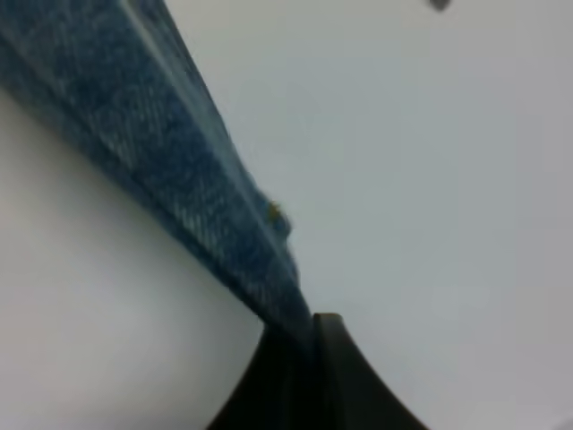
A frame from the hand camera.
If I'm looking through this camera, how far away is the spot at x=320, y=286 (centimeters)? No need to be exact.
Roughly 34 cm.
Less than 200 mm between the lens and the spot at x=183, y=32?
No.
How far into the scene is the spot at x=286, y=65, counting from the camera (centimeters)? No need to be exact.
29 cm, roughly.
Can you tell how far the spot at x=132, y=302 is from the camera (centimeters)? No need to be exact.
Maybe 30 cm.
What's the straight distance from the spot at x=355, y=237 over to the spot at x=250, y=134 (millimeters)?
My estimate is 92 mm.
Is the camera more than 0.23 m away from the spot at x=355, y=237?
Yes.
